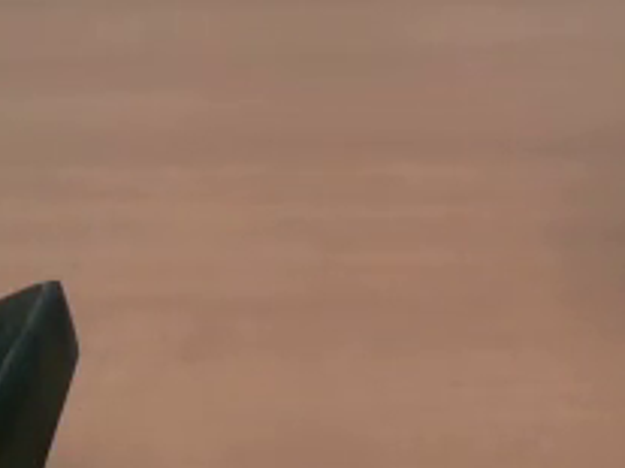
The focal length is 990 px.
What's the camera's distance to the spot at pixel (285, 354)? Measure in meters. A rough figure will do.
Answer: Depth: 0.44 m.
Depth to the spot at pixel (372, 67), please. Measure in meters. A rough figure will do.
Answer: It's 0.66 m away.
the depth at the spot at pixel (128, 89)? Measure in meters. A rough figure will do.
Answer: Close to 0.65 m.
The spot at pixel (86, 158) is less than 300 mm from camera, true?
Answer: No.
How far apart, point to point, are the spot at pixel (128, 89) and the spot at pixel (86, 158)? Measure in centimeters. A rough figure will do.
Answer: Looks like 8 cm.
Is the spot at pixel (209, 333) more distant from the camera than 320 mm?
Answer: Yes.
